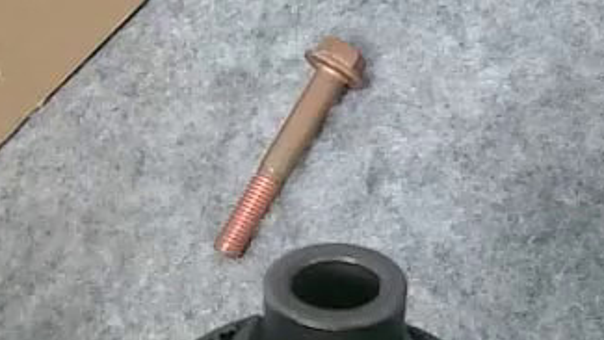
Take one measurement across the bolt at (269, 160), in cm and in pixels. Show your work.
Real size ≈ 6.7 cm
Opposite edges: (225, 223), (350, 47)
Apparent size = √((350 − 225)² + (223 − 47)²) = 216 px
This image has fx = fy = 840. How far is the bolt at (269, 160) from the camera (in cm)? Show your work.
Depth = focal length × real size ÷ apparent size = 840 × 6.7 ÷ 216 = 26.1 cm
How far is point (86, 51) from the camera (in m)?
0.30
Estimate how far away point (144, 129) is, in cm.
29.1
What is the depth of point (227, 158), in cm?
27.5
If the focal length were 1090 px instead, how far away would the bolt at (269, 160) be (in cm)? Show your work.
Depth = focal length × real size ÷ apparent size = 1090 × 6.7 ÷ 216 = 33.8 cm
